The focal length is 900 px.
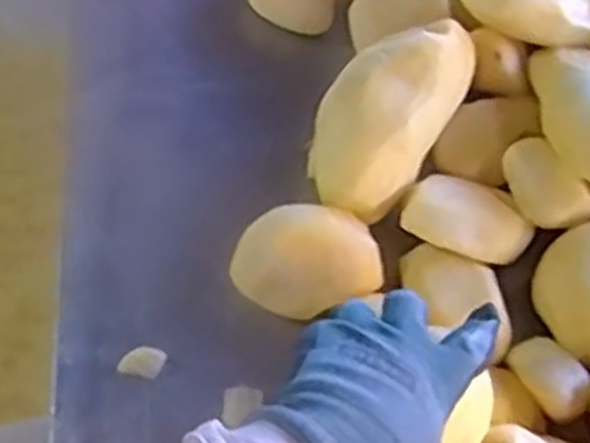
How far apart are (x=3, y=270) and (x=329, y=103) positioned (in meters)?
0.547

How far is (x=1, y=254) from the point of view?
0.975m

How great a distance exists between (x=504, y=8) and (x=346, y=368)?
285 mm

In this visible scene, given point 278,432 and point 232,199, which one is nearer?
point 278,432

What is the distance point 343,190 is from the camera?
54.9cm

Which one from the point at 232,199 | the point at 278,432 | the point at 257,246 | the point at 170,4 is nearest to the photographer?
the point at 278,432

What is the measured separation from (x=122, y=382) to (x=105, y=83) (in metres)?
0.216

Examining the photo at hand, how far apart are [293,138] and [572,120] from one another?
7.00 inches

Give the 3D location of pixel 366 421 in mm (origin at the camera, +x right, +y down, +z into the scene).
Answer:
(30, 85, 398)

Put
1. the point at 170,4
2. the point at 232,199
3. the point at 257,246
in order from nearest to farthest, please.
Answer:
1. the point at 257,246
2. the point at 232,199
3. the point at 170,4

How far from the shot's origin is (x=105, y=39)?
0.642 metres

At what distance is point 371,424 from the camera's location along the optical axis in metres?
0.398

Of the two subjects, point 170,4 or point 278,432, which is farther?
point 170,4

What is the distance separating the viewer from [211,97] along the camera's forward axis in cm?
63.4

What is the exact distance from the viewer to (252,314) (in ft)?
1.827

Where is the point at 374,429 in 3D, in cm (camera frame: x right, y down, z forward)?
(3.3, 8.8, 39.6)

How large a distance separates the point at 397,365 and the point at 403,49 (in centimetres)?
21.6

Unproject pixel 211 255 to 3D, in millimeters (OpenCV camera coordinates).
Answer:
(-53, 22, 576)

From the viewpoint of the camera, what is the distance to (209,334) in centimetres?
55.2

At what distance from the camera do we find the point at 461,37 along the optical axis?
1.907 ft

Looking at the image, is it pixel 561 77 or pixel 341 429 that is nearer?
pixel 341 429

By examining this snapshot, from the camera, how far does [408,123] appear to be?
21.69 inches

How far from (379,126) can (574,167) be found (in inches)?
4.80
